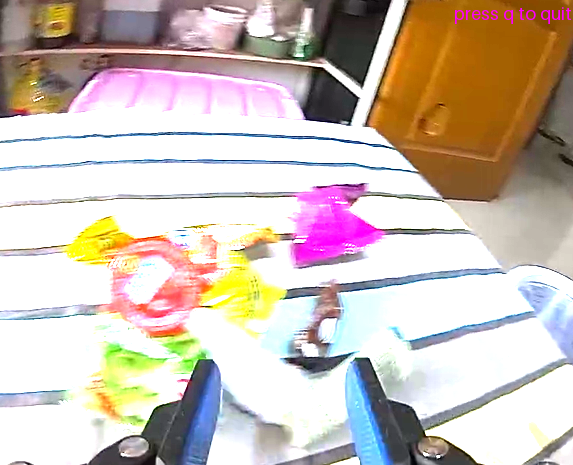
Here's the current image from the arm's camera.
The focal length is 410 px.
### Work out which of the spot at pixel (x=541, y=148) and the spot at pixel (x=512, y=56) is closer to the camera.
spot at pixel (x=512, y=56)

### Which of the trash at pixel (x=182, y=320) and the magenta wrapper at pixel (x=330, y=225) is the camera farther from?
magenta wrapper

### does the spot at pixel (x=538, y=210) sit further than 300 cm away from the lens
No

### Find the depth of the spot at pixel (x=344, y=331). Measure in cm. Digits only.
23.3

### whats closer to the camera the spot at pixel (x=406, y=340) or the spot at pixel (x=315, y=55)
spot at pixel (x=406, y=340)

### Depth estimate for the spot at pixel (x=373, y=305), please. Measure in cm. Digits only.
25.5

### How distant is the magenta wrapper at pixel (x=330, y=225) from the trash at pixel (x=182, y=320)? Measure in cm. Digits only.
13.0

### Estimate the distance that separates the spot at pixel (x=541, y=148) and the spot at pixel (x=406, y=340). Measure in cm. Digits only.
326.1

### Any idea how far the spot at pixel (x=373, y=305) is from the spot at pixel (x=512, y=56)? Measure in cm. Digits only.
135.6

